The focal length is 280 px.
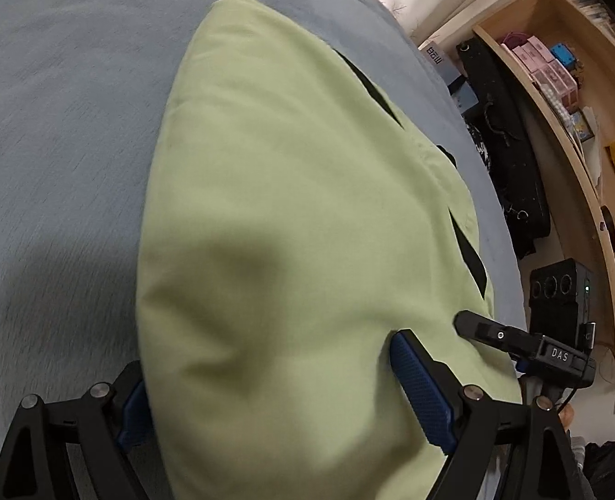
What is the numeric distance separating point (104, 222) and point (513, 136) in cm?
98.3

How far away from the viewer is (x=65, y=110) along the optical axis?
81 millimetres

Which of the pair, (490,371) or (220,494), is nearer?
(220,494)

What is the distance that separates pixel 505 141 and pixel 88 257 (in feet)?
3.250

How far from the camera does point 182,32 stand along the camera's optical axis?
0.454ft

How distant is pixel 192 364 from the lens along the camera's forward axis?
0.221ft

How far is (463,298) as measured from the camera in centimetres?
18.6

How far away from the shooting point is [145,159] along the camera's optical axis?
0.102 m

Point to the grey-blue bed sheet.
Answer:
[35, 130]

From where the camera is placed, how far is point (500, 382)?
7.46 inches

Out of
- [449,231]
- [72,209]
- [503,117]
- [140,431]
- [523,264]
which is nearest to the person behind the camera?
[140,431]

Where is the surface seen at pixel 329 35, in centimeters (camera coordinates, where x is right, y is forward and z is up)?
(3.3, 27.5, 26.5)

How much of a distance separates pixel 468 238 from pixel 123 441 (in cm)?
27.7

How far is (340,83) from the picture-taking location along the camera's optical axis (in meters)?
0.148

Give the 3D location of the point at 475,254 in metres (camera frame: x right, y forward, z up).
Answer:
(0.150, 0.220, -0.003)

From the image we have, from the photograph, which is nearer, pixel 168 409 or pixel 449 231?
pixel 168 409

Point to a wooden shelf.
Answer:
(606, 84)

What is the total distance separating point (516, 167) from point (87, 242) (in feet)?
3.173

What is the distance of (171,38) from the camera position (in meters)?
0.131

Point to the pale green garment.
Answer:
(287,222)
